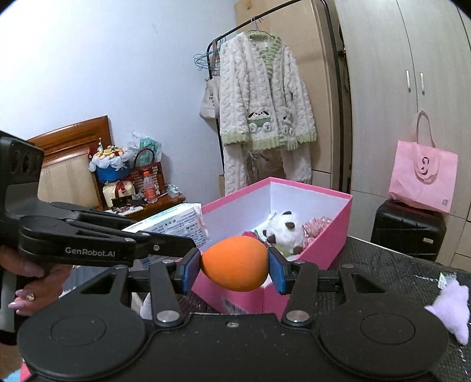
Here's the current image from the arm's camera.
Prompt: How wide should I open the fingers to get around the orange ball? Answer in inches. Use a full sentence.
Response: The span of the orange ball from edge to edge is 1.6 in.

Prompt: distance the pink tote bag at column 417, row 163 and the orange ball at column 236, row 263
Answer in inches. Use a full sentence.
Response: distance from the pink tote bag at column 417, row 163 to the orange ball at column 236, row 263 is roughly 38.2 in

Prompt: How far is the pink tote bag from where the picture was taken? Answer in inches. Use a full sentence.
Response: From where the picture was taken, the pink tote bag is about 26.2 in away.

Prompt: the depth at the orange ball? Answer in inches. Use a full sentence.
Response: The camera is separated from the orange ball by 4.8 in.

